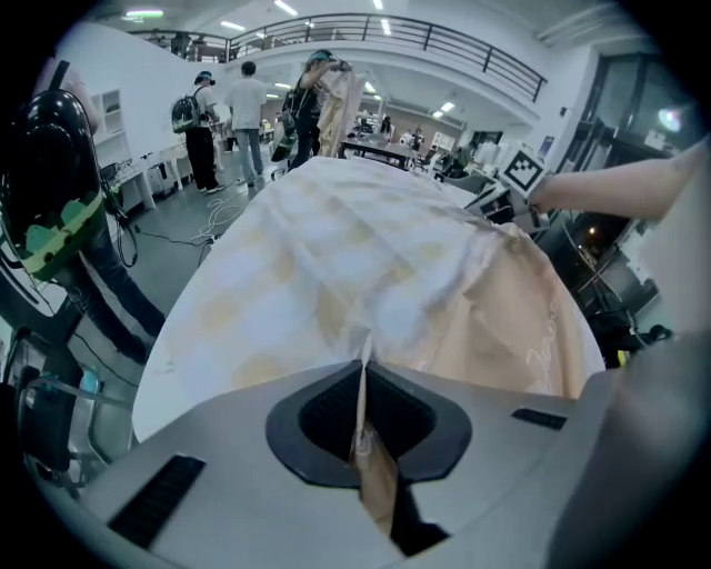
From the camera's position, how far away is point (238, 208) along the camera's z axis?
1536mm

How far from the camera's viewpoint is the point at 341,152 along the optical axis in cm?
118.5

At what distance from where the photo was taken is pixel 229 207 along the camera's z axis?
152.9 centimetres

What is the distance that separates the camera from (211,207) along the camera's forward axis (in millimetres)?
1493

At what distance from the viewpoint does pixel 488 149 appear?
116.49 inches

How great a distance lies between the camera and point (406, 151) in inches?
46.36
